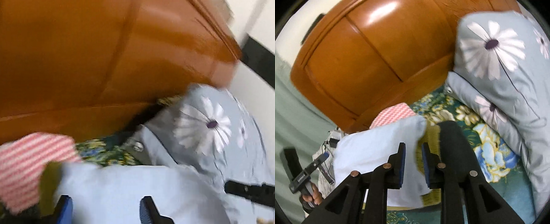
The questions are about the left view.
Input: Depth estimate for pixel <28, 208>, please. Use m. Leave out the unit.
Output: 0.274
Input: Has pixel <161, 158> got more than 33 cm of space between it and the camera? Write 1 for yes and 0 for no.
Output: 1
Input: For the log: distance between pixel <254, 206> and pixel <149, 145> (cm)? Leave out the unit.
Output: 65.2
